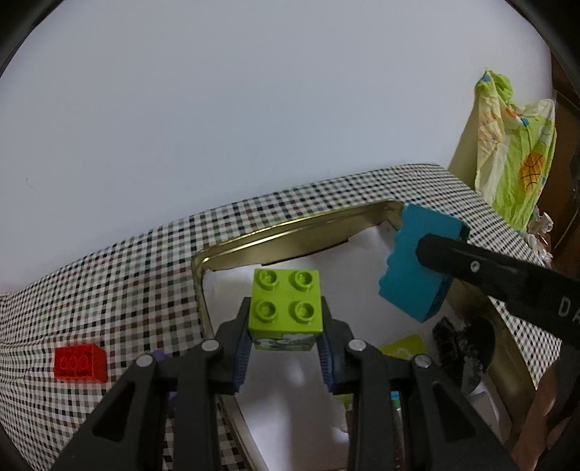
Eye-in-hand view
Q: Locate the checked cloth with one point.
A: 108,283
